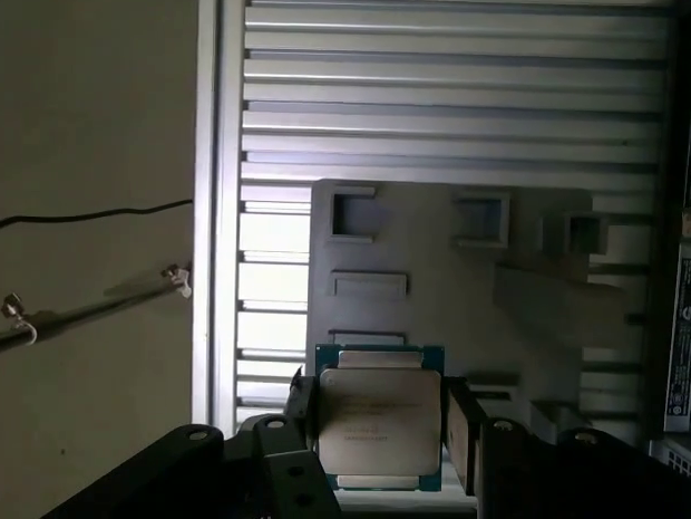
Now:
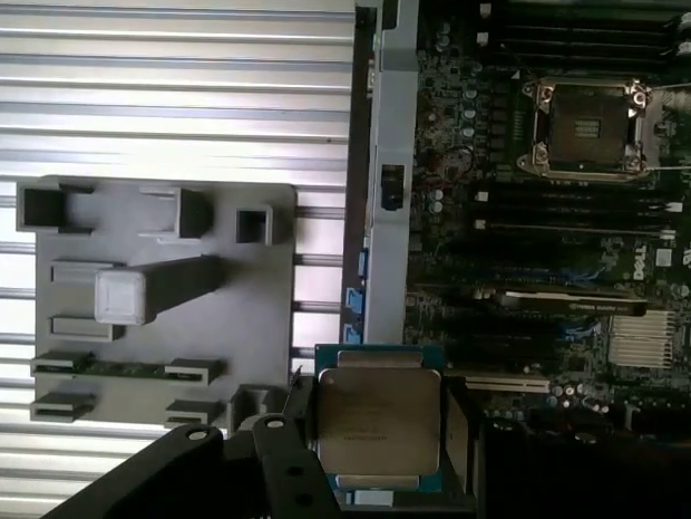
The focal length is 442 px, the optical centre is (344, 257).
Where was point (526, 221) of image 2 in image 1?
out of view
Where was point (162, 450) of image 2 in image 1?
on the gripper
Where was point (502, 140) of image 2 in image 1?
out of view
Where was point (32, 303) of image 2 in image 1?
[304, 317]
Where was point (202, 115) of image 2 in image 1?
[492, 115]
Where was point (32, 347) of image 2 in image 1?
[297, 364]
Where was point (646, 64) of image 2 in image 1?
out of view
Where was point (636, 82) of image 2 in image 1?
out of view
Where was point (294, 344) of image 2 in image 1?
[585, 358]
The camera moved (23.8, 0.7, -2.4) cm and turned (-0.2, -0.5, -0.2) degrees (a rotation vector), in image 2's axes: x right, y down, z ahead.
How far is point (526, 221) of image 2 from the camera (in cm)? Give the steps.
Same point in image 1: out of view, so can't triangulate
Estimated depth ≈ 33.7 cm
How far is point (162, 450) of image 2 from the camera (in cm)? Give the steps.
Same point in image 1: it moves with the camera, so can't triangulate
Estimated depth ≈ 9.5 cm
